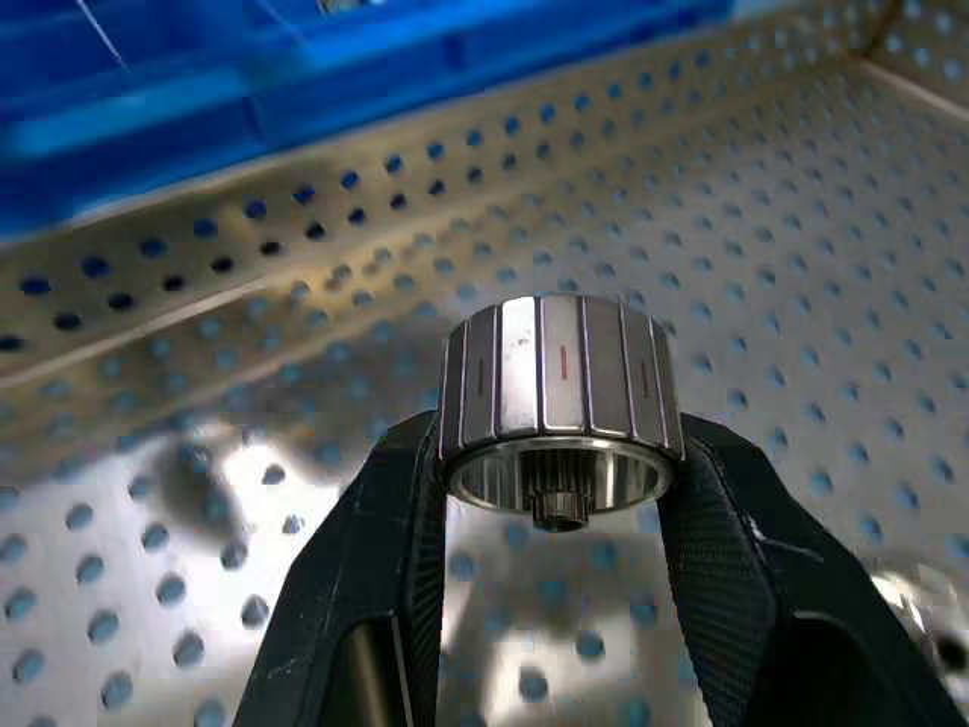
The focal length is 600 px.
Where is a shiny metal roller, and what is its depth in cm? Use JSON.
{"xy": [560, 430], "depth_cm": 7.3}
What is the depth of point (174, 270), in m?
0.178
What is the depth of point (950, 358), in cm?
17.7
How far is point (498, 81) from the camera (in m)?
0.214
